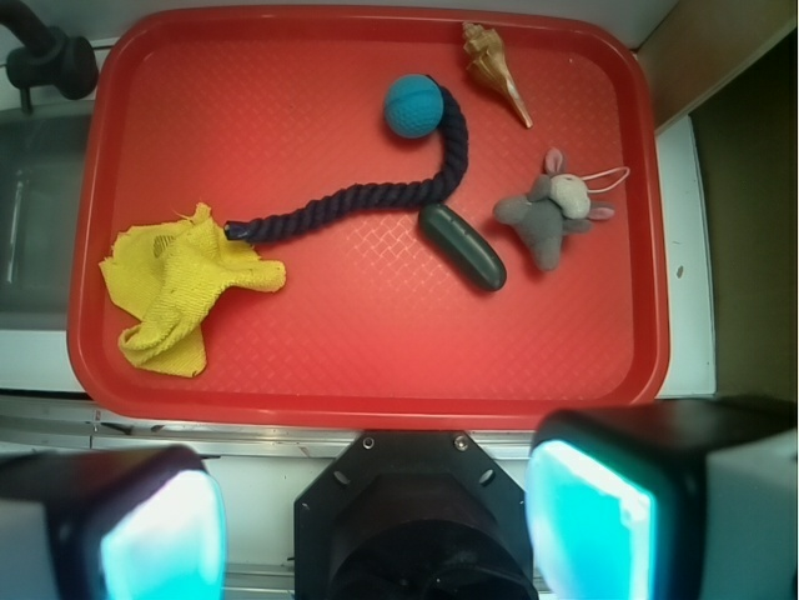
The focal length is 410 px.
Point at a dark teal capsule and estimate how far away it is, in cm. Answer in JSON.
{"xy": [462, 246], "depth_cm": 27.0}
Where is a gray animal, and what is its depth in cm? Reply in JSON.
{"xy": [547, 209], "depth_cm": 26.4}
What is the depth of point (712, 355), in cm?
29.7
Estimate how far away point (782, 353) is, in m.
0.24
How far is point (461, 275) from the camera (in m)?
0.29
